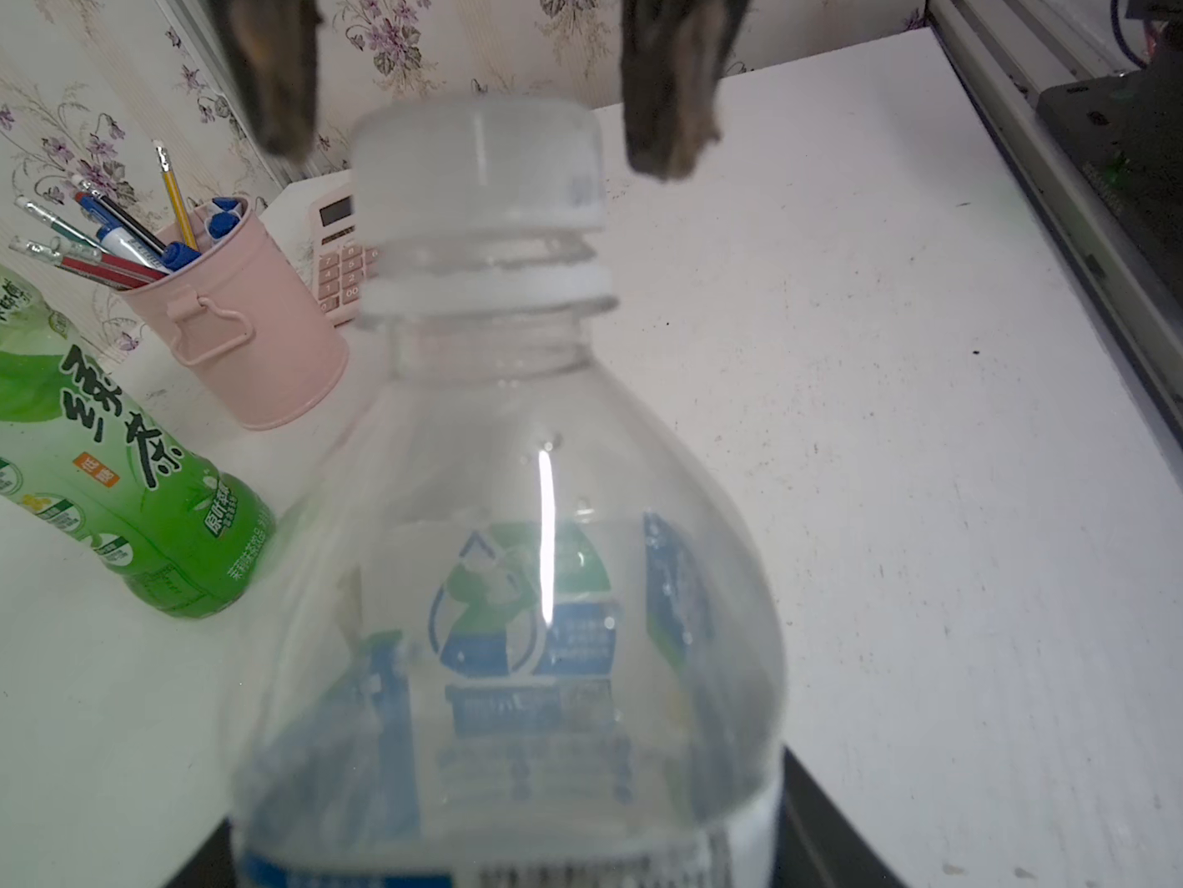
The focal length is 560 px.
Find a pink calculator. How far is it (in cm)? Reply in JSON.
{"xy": [342, 261], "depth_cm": 47.5}
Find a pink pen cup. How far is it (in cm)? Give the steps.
Position in the image: (237, 317)
Opposite edges: (194, 260), (318, 402)
Apparent span = sqrt((318 - 194)^2 + (402 - 260)^2) = 189 px
Real span ≈ 11.0 cm
Distance from the camera = focal length * real span / apparent span = 560 * 11.0 / 189 = 32.6 cm
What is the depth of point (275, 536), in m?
0.31
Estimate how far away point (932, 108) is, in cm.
38.9
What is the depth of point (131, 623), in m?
0.30
